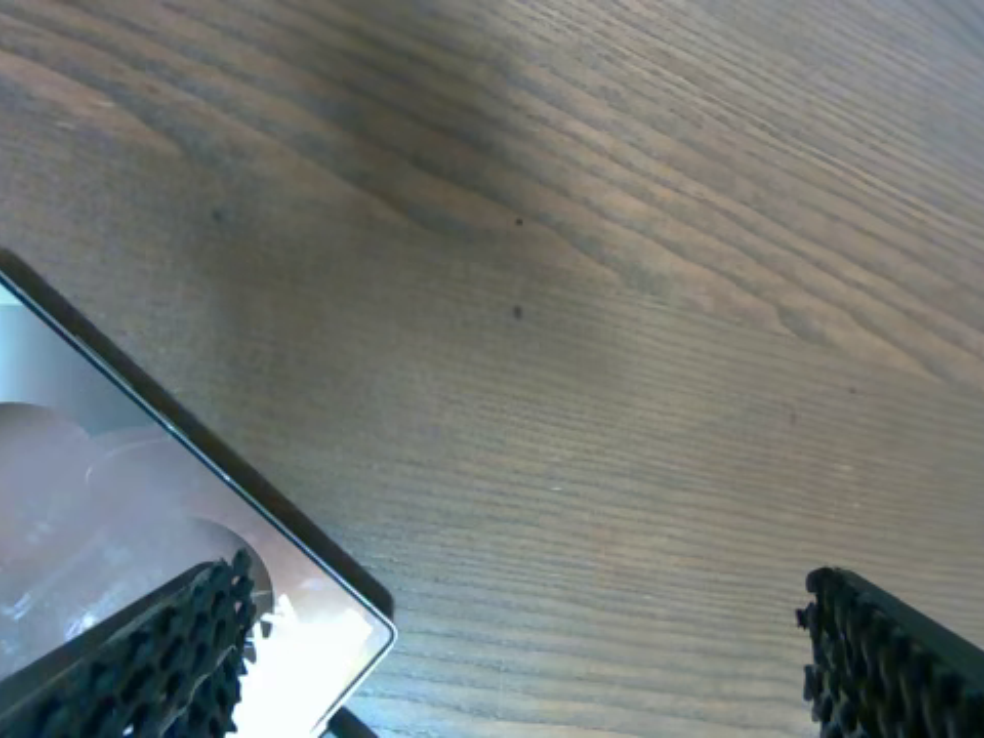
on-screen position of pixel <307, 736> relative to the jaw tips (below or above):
below
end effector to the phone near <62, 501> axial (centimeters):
7.9
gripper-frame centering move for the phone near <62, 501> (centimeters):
left by 13.4, then down by 4.2
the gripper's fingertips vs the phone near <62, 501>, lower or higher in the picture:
lower
